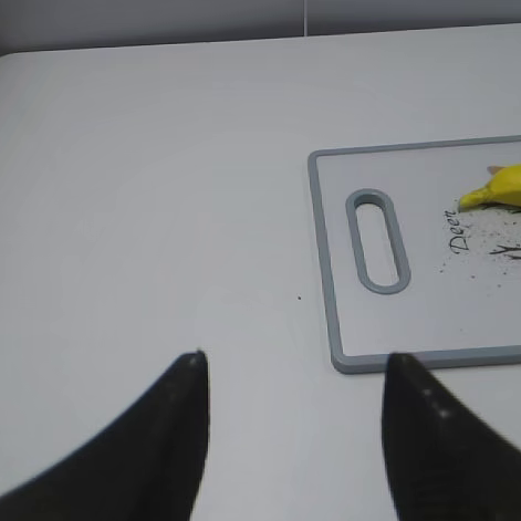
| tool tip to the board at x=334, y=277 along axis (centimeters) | 29 |
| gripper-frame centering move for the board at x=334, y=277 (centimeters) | right: 3, down: 10 |
